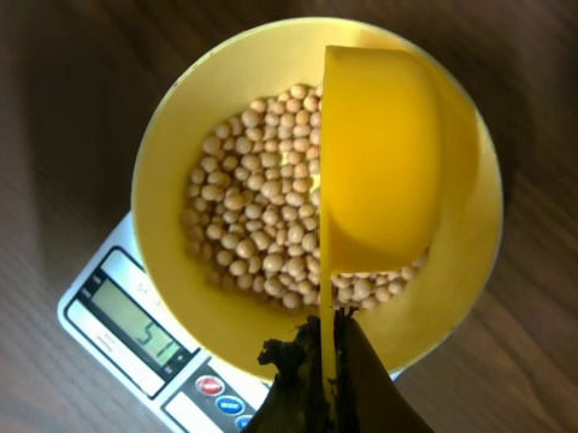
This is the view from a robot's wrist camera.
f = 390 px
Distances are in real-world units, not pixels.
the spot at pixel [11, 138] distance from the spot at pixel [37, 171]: 2.4 cm
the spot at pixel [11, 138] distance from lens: 23.0 cm
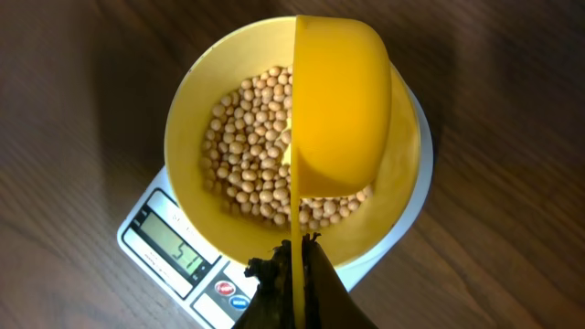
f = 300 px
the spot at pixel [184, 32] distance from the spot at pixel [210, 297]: 19.9 cm
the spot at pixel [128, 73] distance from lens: 23.0 cm
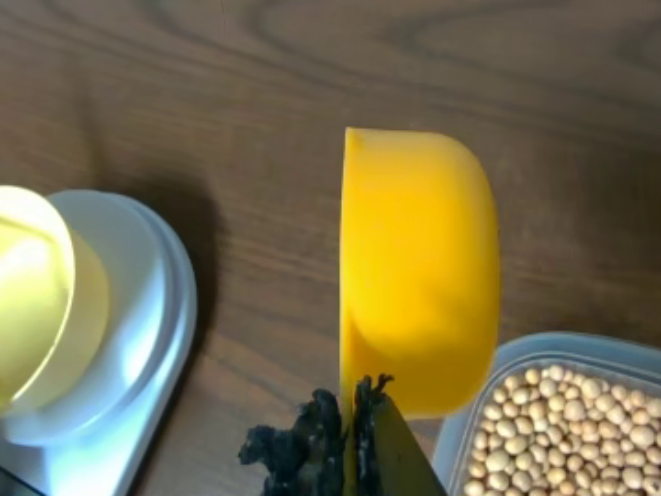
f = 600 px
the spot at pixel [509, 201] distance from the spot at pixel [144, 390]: 21.6 cm
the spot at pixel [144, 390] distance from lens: 31.0 cm
